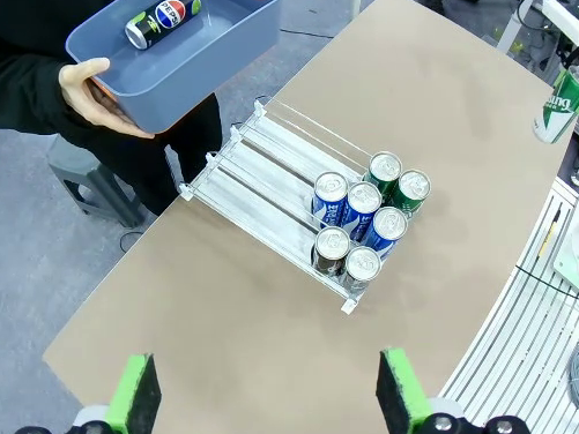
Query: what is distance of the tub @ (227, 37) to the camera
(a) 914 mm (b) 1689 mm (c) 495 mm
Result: c
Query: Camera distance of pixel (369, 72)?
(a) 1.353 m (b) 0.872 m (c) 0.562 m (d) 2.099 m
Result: b
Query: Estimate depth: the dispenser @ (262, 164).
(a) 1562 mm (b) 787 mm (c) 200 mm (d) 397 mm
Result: b
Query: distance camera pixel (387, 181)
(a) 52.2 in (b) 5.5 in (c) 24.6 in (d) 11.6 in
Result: c
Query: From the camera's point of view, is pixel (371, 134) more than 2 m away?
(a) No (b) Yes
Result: a
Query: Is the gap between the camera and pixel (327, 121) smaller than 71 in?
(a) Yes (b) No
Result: a
